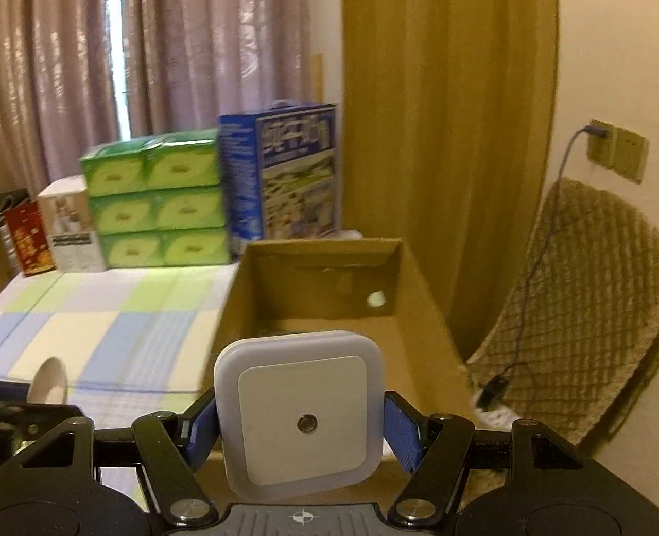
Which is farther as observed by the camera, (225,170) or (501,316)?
(501,316)

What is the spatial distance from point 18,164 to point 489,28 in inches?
76.40

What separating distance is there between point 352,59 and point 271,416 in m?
0.729

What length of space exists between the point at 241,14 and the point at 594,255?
4.629 feet

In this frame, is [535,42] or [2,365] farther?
[535,42]

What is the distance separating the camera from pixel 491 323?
103.3cm

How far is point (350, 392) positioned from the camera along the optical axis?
118mm

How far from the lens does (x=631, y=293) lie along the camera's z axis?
1.630ft

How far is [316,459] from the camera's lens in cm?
11.5

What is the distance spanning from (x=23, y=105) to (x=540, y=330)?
80.81 inches

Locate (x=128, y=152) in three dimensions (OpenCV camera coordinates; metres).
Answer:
(-0.339, -0.206, 0.582)

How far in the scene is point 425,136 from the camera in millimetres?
763

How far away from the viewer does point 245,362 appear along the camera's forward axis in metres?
0.109

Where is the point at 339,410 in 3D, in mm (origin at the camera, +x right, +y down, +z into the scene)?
(3, 45, 117)

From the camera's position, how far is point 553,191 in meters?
0.722

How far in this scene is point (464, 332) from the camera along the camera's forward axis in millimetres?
1039

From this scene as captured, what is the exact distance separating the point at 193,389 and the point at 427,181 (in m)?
0.632

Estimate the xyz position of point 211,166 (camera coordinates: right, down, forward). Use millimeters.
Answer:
(-194, -173, 610)

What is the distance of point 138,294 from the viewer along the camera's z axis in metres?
0.625

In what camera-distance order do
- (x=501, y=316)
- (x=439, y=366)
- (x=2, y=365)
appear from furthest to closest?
(x=501, y=316)
(x=2, y=365)
(x=439, y=366)

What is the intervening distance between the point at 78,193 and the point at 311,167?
0.449 metres

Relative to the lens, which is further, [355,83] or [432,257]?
[432,257]

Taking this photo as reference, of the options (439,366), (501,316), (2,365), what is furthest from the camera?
(501,316)
